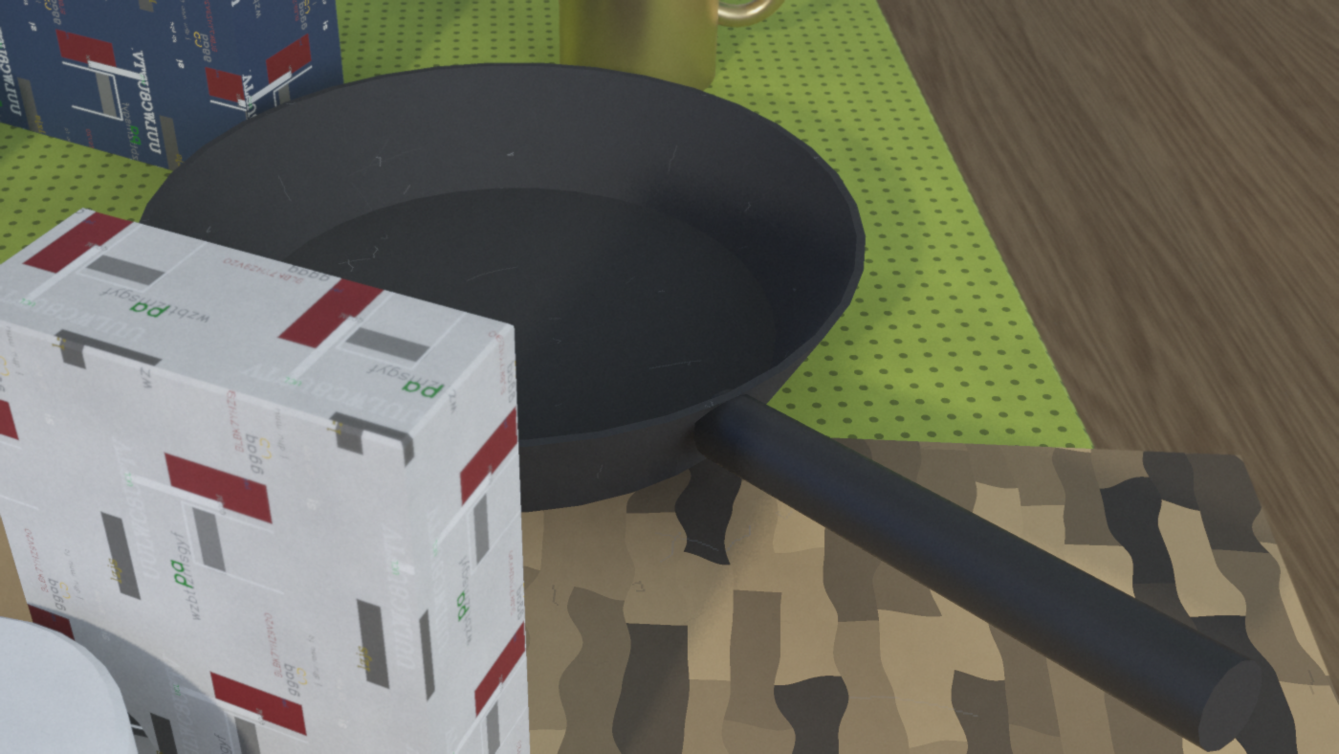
Seen from the camera, pixel x=1035, y=264 lies at a depth of 75 inches.
From pixel x=998, y=573 to the pan at x=654, y=315 it is 8 inches.
Comparing the pan at x=654, y=315 with pixel x=998, y=573, the nearer to the camera is pixel x=998, y=573.
